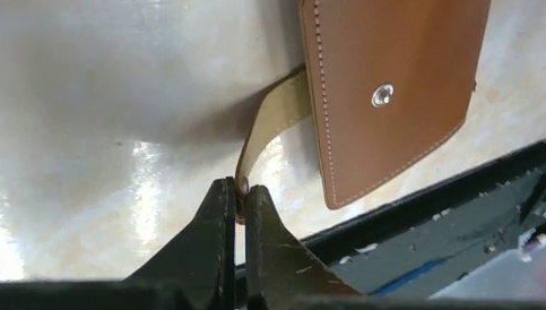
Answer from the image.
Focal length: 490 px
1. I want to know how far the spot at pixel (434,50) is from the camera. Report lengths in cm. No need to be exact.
16 cm
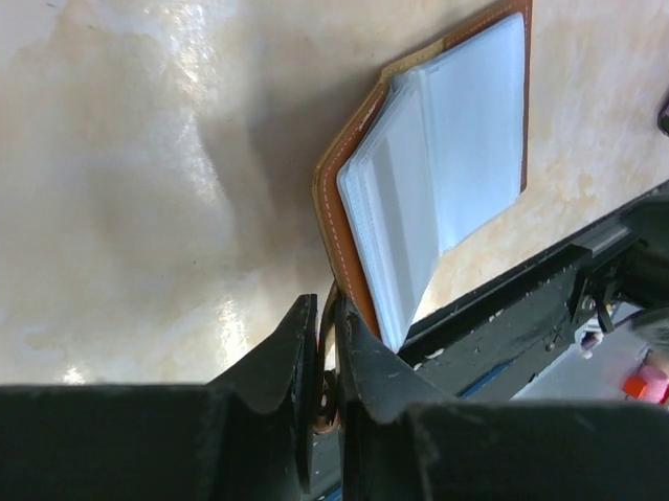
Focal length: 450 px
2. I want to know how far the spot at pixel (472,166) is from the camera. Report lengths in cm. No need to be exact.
21 cm
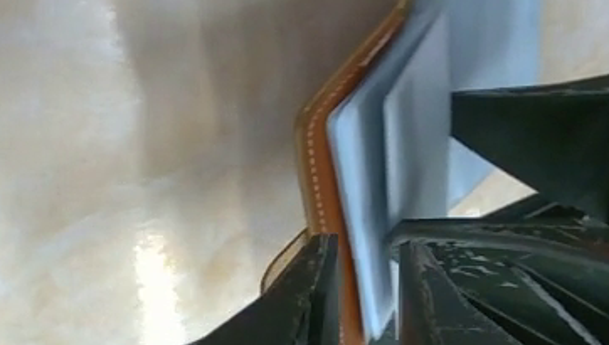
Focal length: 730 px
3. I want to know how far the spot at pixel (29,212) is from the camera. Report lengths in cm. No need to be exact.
20 cm
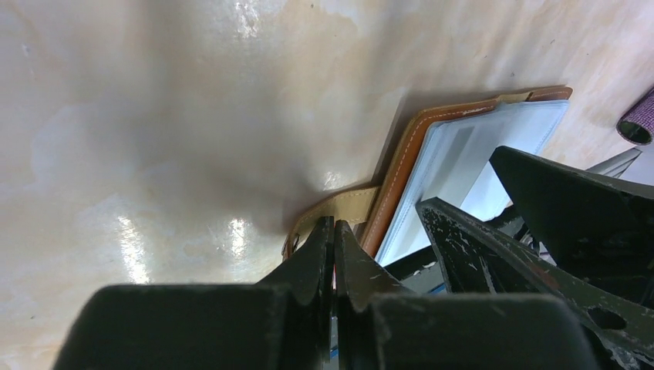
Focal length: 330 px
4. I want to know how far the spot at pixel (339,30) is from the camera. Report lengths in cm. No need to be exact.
9 cm
